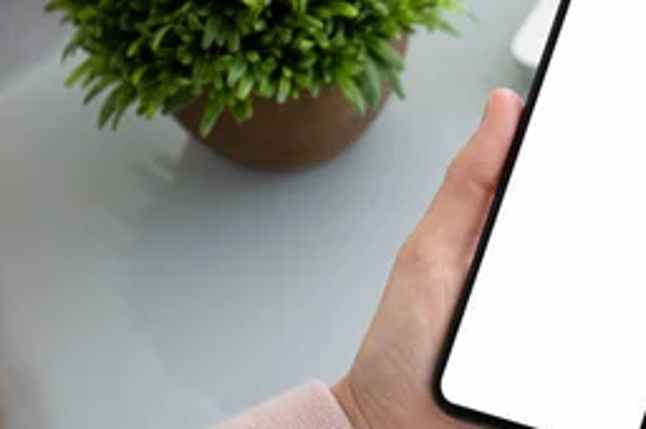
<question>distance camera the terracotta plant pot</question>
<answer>Its depth is about 87.2 cm.</answer>
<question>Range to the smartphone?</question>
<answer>It's about 76.8 cm away.</answer>
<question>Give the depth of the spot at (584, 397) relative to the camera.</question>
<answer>It's about 75.4 cm away.</answer>
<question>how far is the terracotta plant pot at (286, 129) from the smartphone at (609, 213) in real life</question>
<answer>approx 15.5 cm</answer>
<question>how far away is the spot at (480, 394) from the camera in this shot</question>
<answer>Estimated at 76.4 cm.</answer>
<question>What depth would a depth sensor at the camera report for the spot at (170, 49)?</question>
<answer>About 82.0 cm from the camera.</answer>
